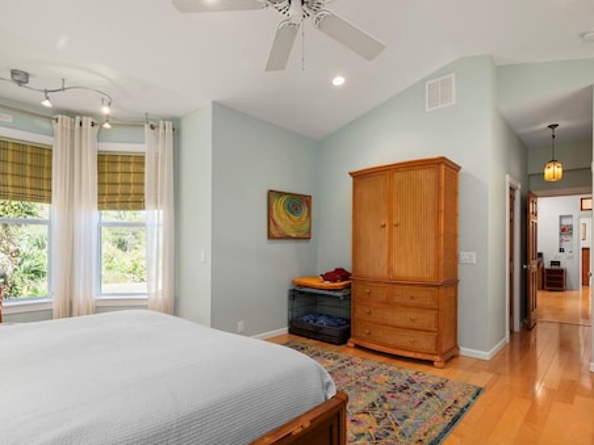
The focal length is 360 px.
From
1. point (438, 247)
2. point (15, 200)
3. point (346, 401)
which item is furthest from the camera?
point (15, 200)

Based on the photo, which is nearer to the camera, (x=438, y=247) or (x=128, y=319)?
(x=128, y=319)

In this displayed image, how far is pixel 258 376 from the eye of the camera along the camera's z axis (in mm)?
1459

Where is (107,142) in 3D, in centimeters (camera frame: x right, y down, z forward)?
(-216, -92, 449)

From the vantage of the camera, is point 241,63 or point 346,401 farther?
point 241,63

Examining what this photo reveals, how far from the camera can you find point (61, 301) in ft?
13.3

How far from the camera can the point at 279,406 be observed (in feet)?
4.70

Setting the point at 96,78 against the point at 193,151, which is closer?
the point at 96,78

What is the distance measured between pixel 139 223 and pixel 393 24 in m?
3.56

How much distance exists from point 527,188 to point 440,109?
2.38 metres

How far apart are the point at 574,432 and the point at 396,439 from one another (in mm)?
1171

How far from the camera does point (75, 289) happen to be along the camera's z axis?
13.5ft

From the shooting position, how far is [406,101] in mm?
4278

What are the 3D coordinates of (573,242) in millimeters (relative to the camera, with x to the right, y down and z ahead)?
(7682, 542, 9045)

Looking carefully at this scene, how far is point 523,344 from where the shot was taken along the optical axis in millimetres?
3978

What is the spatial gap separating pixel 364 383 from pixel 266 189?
2601mm

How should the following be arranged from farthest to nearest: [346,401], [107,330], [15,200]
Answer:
[15,200] > [107,330] > [346,401]

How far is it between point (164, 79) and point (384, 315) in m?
3.20

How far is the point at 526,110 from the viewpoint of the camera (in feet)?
12.7

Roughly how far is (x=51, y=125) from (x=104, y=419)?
4.03 m

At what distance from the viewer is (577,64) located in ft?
10.8

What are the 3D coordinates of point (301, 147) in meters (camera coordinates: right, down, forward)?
(0.10, -1.04, 5.07)

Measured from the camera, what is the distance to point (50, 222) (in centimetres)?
418
